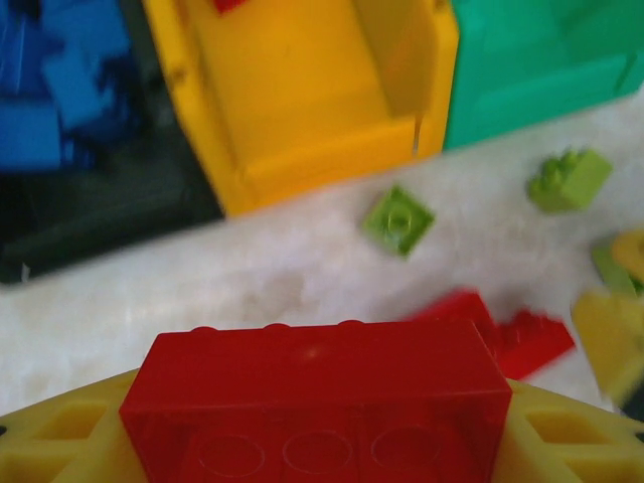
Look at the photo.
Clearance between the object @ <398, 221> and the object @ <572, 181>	6.9 cm
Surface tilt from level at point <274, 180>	43°
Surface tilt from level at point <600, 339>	84°
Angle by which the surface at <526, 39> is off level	2°
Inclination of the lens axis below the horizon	85°
